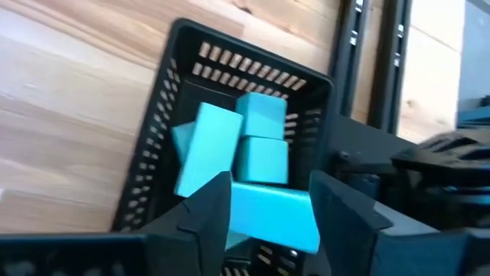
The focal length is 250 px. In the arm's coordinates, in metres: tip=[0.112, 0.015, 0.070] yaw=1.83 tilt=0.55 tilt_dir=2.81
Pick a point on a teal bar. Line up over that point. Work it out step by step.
Teal bar: pixel (272, 215)
Spot straight below the gripper: (242, 175)
Gap right in the image ≈ 0.012 m
Gap up in the image ≈ -0.021 m
Image right, in the arm's axes = (cos(yaw), sin(yaw)) = (cos(1.83), sin(1.83)) = (-0.256, 0.967)
Image up, in the arm's axes = (-sin(yaw), cos(yaw)) = (-0.967, -0.256)
Move = gap right · image right + gap up · image up = 0.012 · (-0.256, 0.967) + (-0.021) · (-0.967, -0.256) = (0.017, 0.017) m
Goal = tip + move = (0.112, 0.015) + (0.017, 0.017) = (0.129, 0.032) m
Distance to move = √(0.017² + 0.017²) = 0.024 m
Lined up to begin with (within 0.02 m)? 0.024 ≥ 0.02, so no
